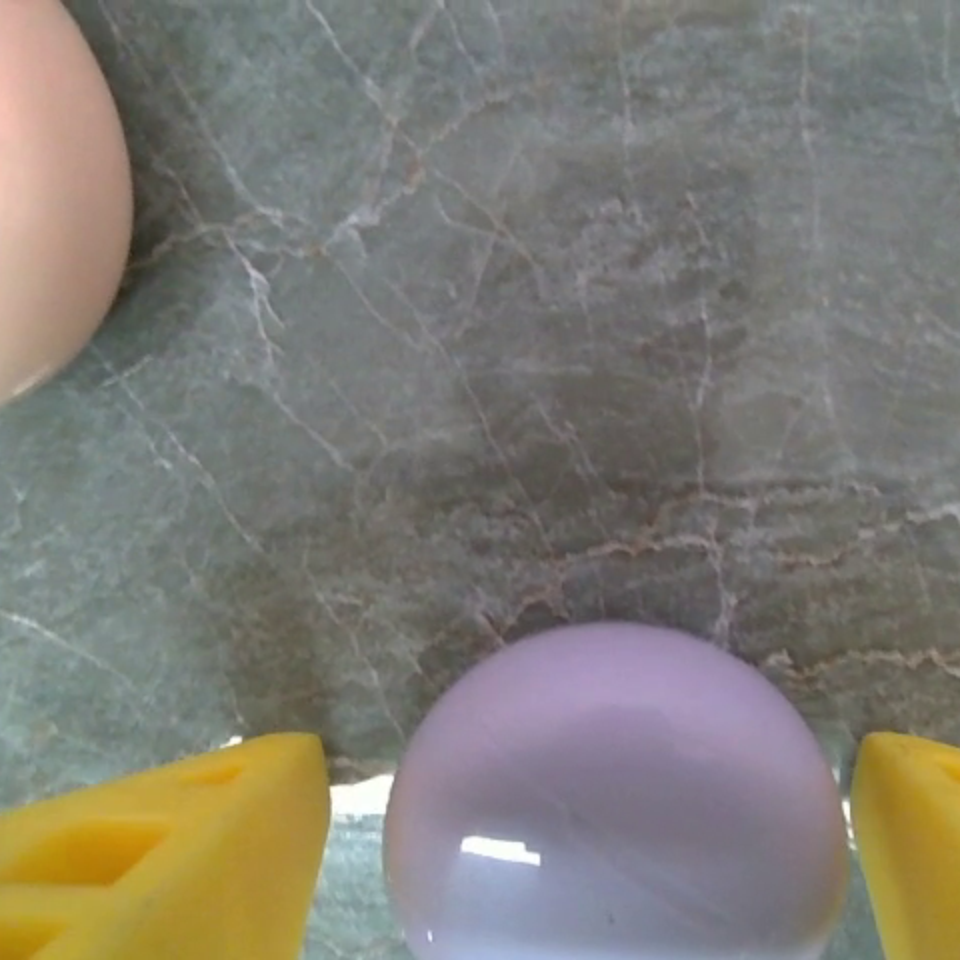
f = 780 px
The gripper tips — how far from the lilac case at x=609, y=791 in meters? about 0.022m
